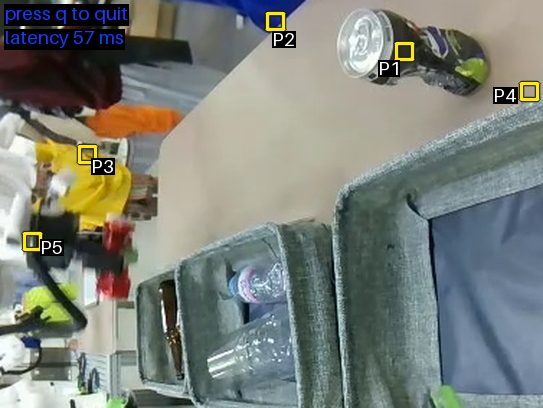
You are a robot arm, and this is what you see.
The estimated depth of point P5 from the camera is 69.7 cm.
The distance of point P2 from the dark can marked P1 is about 50.5 cm.
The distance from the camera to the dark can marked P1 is 37.5 cm.
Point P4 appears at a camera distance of 38.8 cm.
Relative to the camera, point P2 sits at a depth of 83.4 cm.
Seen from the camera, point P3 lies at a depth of 251.8 cm.
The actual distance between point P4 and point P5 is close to 65.2 cm.
